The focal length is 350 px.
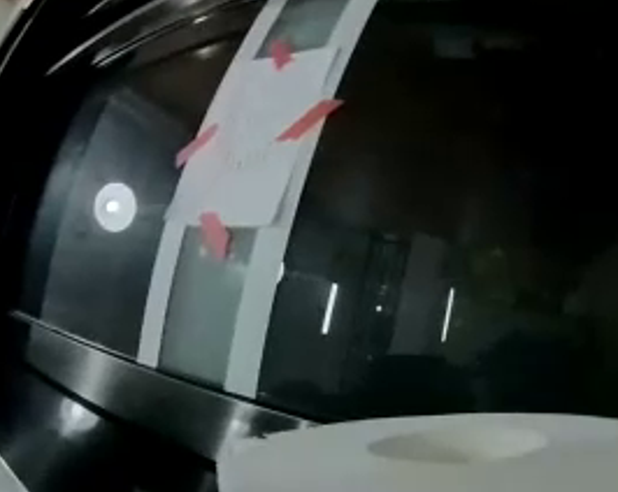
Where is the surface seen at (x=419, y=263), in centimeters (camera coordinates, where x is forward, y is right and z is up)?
(36.8, 11.4, -1.6)

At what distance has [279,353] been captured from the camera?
16.73 inches

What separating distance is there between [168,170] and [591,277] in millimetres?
648

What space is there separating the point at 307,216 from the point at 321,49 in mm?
282

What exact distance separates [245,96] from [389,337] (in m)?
0.456

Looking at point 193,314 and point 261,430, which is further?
point 193,314

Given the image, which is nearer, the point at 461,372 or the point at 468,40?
the point at 461,372

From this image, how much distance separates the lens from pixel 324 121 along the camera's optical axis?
1.645 ft

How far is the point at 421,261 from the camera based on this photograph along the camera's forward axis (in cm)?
36.7

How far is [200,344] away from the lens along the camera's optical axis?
49.7 cm

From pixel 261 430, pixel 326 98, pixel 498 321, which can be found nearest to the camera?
pixel 498 321

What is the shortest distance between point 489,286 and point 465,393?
0.372 feet

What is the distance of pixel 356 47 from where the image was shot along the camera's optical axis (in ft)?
1.729

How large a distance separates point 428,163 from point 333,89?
19.7 centimetres

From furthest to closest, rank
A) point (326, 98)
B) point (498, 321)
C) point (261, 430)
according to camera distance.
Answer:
point (326, 98), point (261, 430), point (498, 321)

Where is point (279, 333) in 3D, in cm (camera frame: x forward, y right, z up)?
(43.3, -3.8, -10.1)

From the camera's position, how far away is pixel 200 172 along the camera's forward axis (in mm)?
598

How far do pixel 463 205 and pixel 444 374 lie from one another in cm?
18.5

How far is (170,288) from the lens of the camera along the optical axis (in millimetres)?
558

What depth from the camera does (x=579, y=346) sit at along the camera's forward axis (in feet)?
0.824

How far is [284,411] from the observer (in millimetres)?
394

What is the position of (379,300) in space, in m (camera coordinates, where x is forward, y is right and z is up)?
(0.378, 0.074, -0.057)

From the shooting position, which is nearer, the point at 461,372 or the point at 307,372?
the point at 461,372
